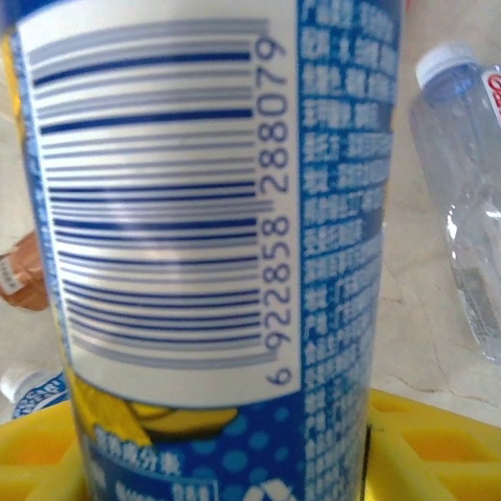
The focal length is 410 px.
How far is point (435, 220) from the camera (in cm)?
25.7
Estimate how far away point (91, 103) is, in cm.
4.7
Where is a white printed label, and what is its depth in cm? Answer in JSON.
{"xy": [167, 119], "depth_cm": 4.6}
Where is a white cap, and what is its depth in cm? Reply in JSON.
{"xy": [450, 54], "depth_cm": 23.5}
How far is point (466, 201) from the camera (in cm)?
21.3
